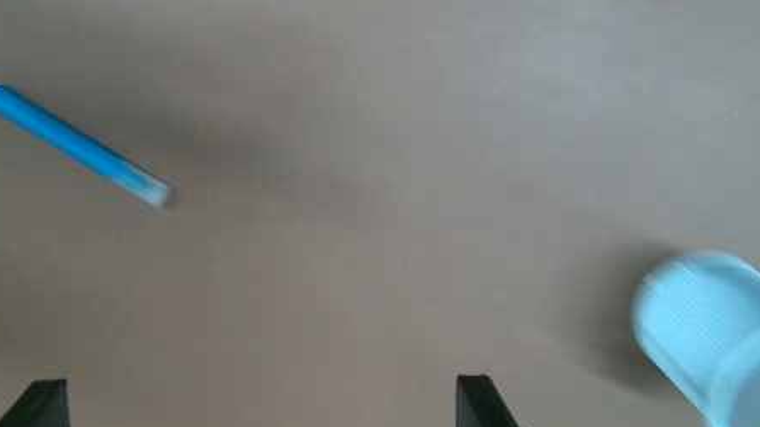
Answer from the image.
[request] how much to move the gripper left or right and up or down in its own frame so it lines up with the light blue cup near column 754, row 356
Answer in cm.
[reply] Right 21.8 centimetres / down 5.1 centimetres
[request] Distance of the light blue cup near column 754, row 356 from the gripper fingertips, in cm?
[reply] Roughly 25.9 centimetres
